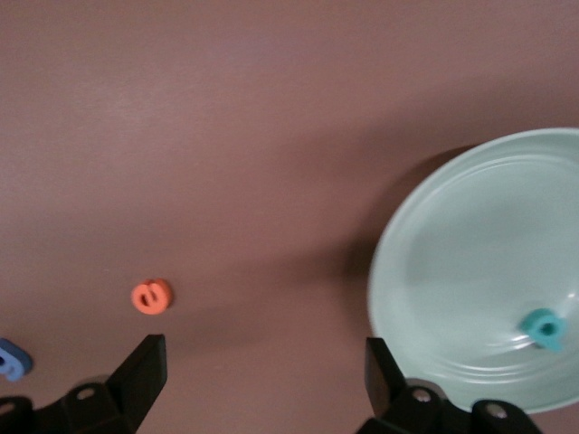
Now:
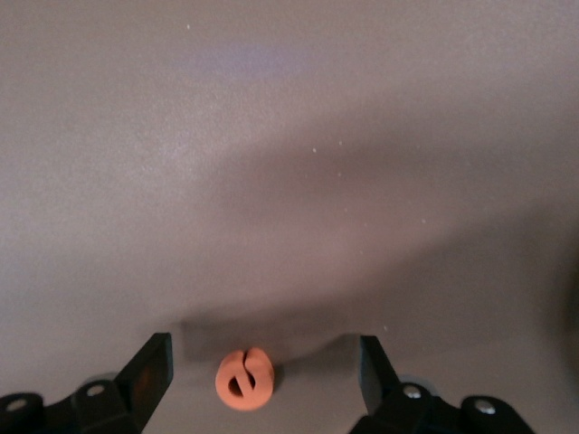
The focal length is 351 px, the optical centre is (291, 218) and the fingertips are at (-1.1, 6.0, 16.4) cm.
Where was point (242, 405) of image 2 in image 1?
[149, 311]
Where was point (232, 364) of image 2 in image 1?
[142, 286]
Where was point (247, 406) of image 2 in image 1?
[152, 311]
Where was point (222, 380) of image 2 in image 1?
[136, 294]
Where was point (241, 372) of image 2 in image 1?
[148, 291]
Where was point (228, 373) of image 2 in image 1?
[140, 291]
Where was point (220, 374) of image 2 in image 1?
[135, 291]
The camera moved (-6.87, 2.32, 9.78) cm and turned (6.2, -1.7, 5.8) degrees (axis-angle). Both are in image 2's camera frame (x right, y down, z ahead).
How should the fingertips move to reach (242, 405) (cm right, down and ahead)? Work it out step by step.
In image 1: (149, 311)
Lens distortion: small
Without the rotation = (149, 311) rotated by (-6.2, 1.7, -5.8) degrees = (168, 366)
Disparity in x = 168 - 242 = -74 px
Pixels from centre = 168 - 291 = -123 px
Depth = (focal length · move right - pixels from centre · move ahead) / disparity = (351 · (-6.87) - (-123) · 9.78) / (-74) = (-2411.37 - (-1202.94)) / (-74) = -1208.43 / (-74) = 16.3 cm
Right of the camera = (x - centre x) · depth / focal length = (242 - 291) · 16.3 / 351 = -2.3 cm
Down from the camera = (y - centre y) · depth / focal length = (405 - 218) · 16.3 / 351 = 8.7 cm
Offset = (right, down, depth) - fingertips = (-2.3, 8.7, 16.3) - (-1.1, 6.0, 16.4) = (-1.2, 2.7, -0.1) cm
Is that point where the fingertips would close? no
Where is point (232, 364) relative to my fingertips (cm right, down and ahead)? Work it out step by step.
In image 1: (142, 286)
Lens distortion: small
Without the rotation = (142, 286) rotated by (-6.2, 1.7, -5.8) degrees = (160, 340)
Disparity in x = 160 - 232 = -72 px
Pixels from centre = 160 - 291 = -131 px
Depth = (focal length · move right - pixels from centre · move ahead) / disparity = (351 · (-6.87) - (-131) · 9.78) / (-72) = (-2411.37 - (-1281.18)) / (-72) = -1130.19 / (-72) = 15.7 cm
Right of the camera = (x - centre x) · depth / focal length = (232 - 291) · 15.7 / 351 = -2.6 cm
Down from the camera = (y - centre y) · depth / focal length = (364 - 218) · 15.7 / 351 = 6.5 cm
Offset = (right, down, depth) - fingertips = (-2.6, 6.5, 15.7) - (-1.1, 6.0, 16.4) = (-1.5, 0.5, -0.7) cm
Is that point where the fingertips would close? yes
